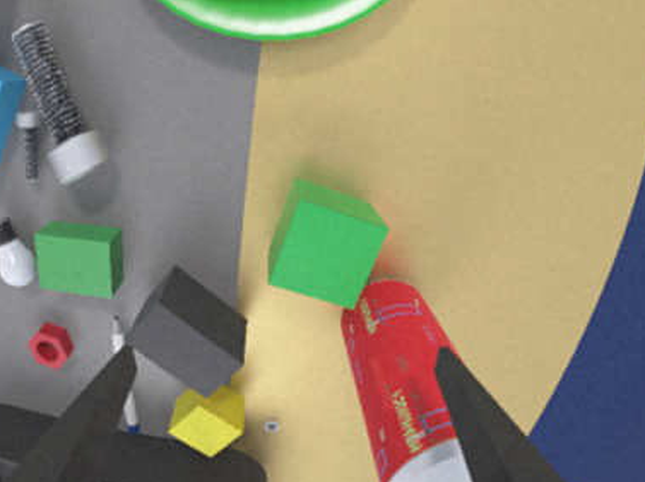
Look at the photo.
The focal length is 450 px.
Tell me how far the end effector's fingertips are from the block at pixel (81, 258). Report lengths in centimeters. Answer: 14.7
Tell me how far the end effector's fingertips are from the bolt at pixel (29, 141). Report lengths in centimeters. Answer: 18.3
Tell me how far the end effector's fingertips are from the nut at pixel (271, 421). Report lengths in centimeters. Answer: 18.5
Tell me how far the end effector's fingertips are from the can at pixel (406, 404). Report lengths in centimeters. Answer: 6.4
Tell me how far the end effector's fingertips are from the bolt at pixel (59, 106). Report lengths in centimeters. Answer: 16.4
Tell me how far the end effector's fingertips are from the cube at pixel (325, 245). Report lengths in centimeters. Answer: 8.4
